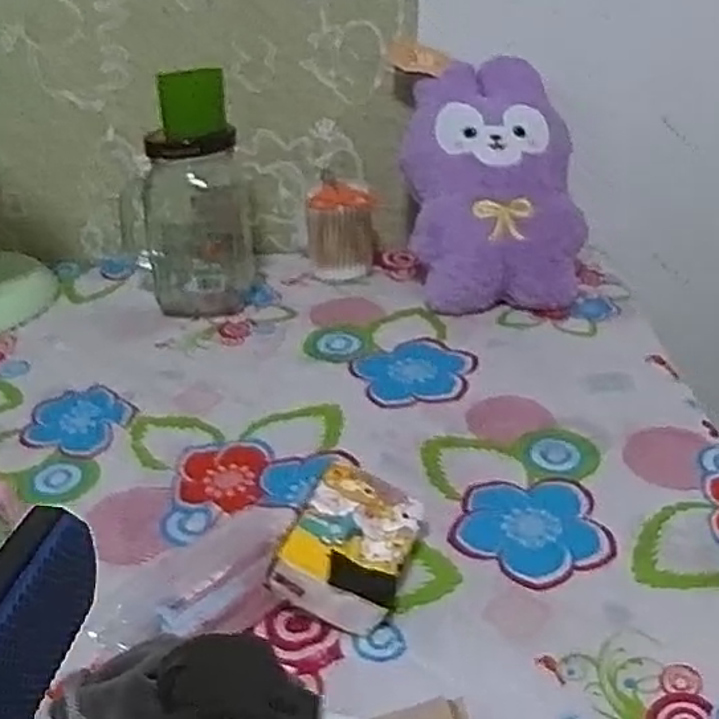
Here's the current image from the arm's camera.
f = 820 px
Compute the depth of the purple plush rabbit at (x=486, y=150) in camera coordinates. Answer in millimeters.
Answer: Roughly 622 millimeters.
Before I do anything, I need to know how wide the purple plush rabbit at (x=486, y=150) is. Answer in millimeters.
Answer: Looks like 119 millimeters.
